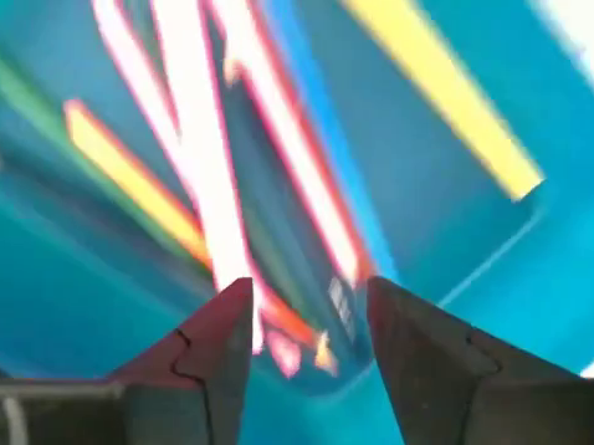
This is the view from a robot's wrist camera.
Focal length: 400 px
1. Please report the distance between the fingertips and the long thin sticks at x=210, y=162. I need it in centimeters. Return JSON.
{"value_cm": 8.7}
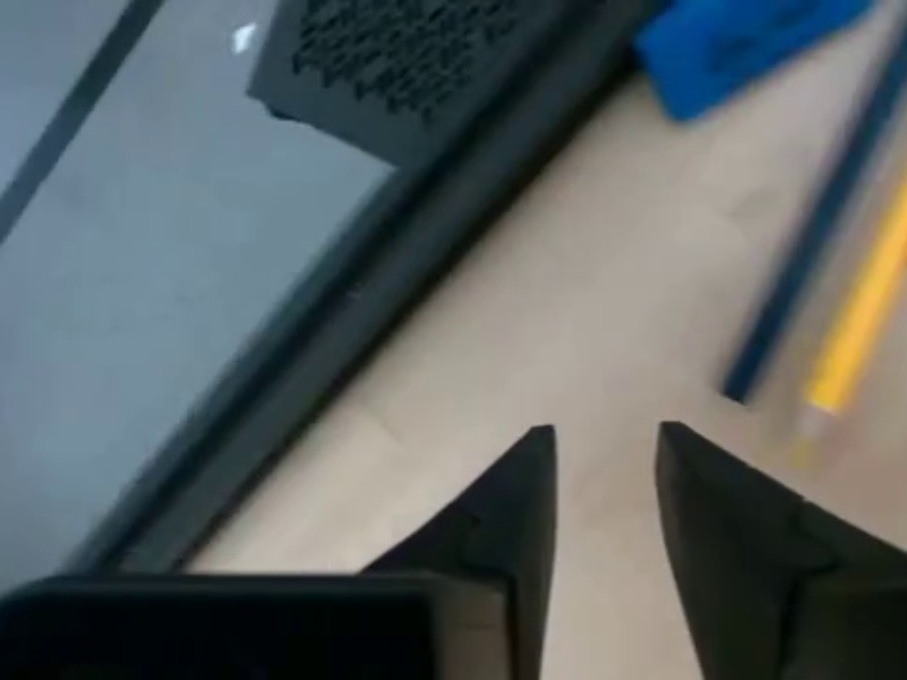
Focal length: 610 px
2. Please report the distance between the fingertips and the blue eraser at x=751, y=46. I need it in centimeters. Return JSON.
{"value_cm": 8.6}
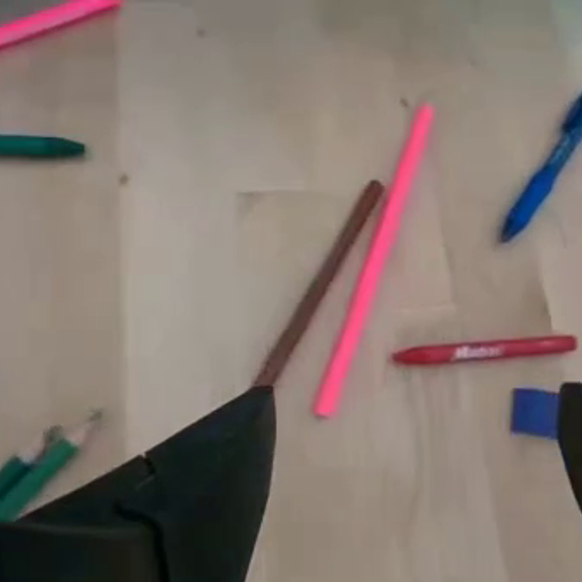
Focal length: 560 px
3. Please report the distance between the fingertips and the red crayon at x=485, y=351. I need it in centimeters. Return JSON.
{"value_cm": 14.2}
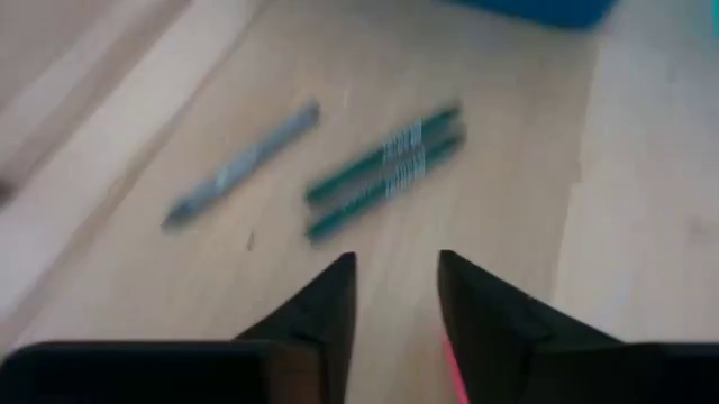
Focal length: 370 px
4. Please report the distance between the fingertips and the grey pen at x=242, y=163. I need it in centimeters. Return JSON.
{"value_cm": 9.6}
